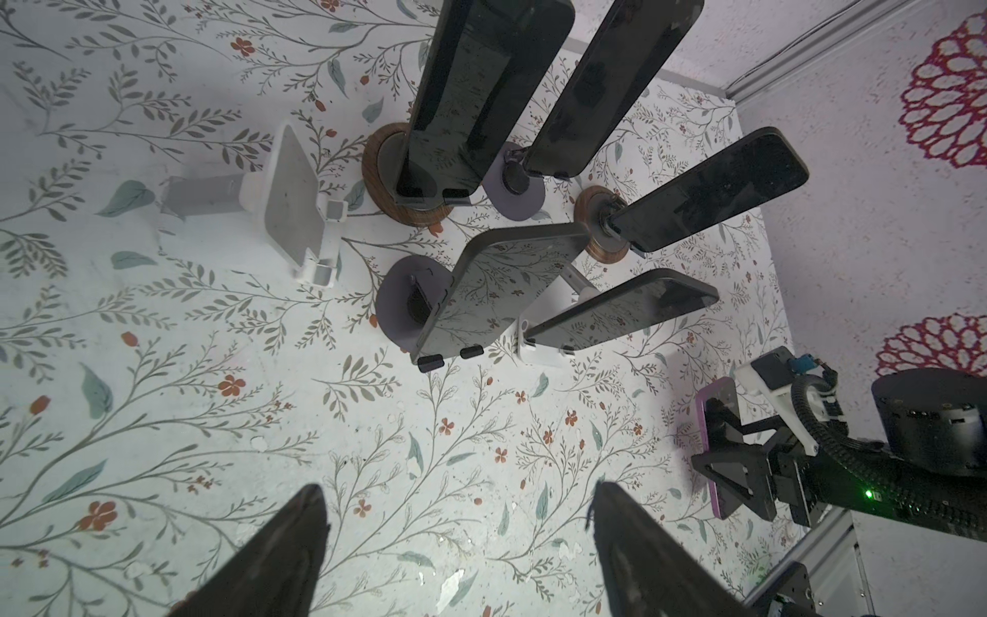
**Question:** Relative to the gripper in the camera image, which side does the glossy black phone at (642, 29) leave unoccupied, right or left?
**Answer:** Left

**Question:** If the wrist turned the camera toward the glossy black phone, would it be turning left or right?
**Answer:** Right

